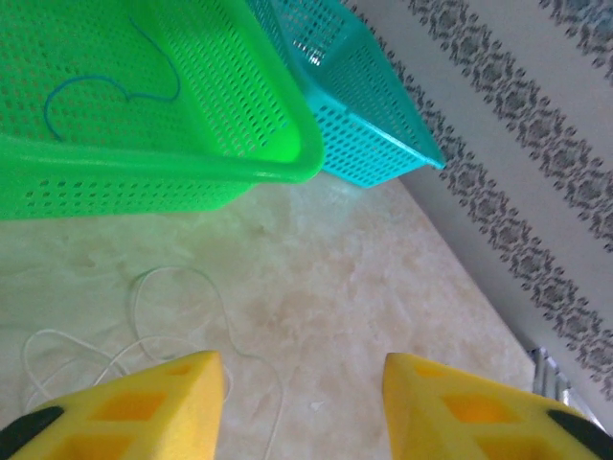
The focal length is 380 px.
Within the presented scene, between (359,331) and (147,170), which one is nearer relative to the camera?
(147,170)

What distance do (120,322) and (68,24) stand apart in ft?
0.88

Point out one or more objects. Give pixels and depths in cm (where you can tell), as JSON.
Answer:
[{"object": "teal basket", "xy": [374, 134], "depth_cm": 40.1}, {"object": "green basket", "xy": [239, 169], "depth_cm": 21.0}, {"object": "whitish cable", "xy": [138, 289]}]

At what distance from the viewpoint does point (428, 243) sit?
0.58 meters

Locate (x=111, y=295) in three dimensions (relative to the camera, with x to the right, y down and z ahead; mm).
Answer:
(-113, 37, 224)

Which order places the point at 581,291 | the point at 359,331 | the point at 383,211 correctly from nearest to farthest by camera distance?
the point at 359,331, the point at 383,211, the point at 581,291

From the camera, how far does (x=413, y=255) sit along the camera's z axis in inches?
20.57

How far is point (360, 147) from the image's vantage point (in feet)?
1.40

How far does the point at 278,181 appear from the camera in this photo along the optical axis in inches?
9.40

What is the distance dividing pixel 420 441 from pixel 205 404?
0.04 m

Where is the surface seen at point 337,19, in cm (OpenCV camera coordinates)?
(6.2, -35.5, 62.3)

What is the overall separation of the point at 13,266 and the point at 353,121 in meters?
0.30

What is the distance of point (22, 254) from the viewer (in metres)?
0.20

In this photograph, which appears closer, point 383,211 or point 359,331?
point 359,331

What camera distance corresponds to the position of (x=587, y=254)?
58.5cm

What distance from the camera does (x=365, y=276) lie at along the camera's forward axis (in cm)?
41.3

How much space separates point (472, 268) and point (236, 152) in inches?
20.97

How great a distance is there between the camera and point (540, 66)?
0.57m
